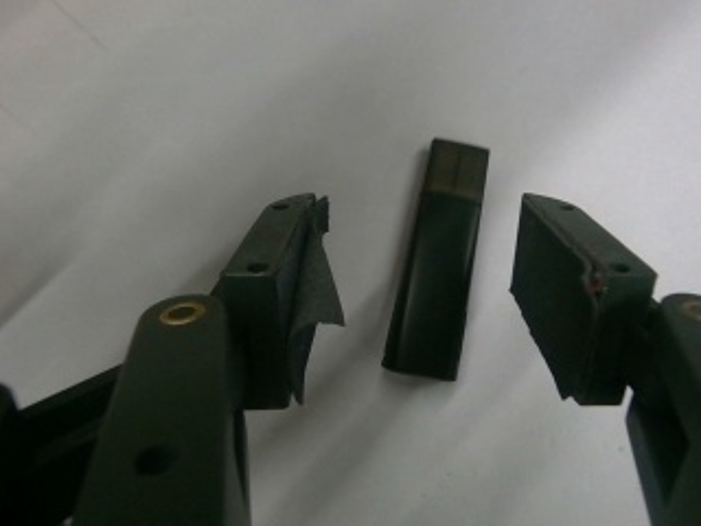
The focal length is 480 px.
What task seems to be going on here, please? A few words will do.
Picking up a small object
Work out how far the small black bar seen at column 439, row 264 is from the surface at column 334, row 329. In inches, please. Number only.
1.2
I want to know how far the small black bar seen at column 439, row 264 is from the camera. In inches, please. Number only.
4.5
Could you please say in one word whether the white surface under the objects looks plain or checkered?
Plain
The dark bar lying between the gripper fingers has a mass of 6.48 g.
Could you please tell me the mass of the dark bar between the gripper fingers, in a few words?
6.48 g
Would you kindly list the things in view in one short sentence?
A small dark bar lies on a white surface between two dark gripper fingers.
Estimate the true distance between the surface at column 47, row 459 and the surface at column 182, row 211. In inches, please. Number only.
2.8
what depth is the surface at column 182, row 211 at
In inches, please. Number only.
5.0
